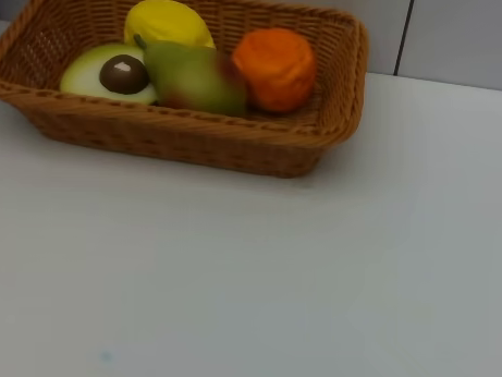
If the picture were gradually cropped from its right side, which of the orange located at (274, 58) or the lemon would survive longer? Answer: The lemon.
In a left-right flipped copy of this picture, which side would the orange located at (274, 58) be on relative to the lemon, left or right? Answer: Left.
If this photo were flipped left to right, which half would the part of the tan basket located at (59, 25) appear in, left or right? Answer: Right.
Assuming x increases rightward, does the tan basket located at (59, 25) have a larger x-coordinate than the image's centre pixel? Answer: No.
